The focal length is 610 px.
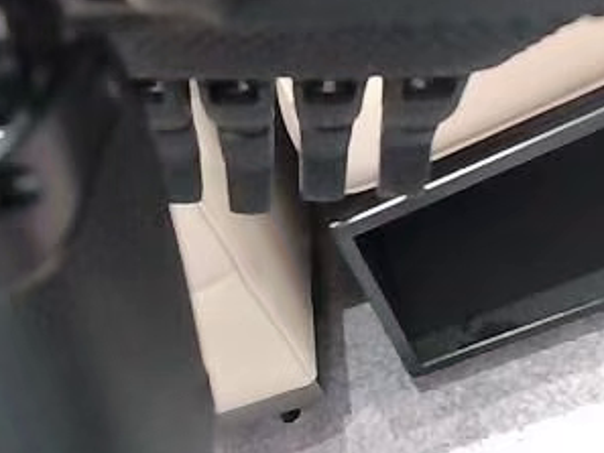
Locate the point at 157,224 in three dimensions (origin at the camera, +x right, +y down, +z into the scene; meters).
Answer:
(-0.015, 0.000, 0.063)

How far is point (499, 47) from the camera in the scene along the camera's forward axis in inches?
2.65

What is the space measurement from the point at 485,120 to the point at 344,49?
427mm

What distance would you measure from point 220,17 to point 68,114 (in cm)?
1.6

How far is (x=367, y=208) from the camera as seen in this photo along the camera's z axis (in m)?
0.481

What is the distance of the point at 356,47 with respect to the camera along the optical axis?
2.60 inches

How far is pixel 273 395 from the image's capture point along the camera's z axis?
21.40 inches

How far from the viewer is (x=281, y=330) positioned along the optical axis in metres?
0.512

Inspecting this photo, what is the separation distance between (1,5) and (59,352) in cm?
2.9

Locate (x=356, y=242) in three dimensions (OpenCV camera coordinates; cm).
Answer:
(4.4, 1.3, 49.8)

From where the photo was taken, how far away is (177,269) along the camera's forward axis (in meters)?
0.068

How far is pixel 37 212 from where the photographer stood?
0.047 meters

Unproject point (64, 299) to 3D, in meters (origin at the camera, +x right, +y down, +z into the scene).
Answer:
(-0.020, 0.006, 0.050)

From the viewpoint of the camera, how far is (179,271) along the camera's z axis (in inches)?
2.71

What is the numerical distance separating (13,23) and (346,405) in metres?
0.614

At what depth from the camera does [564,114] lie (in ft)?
1.493
